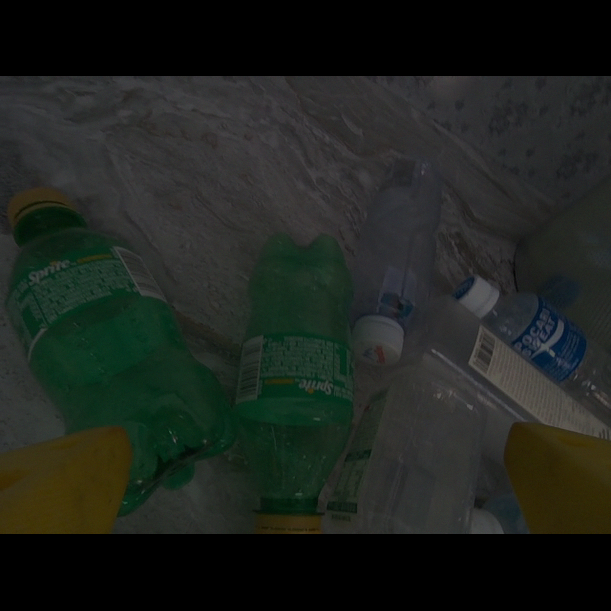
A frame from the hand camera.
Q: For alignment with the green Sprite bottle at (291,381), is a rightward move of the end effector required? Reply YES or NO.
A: NO
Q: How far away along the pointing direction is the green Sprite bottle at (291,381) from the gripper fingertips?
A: ~6.6 cm
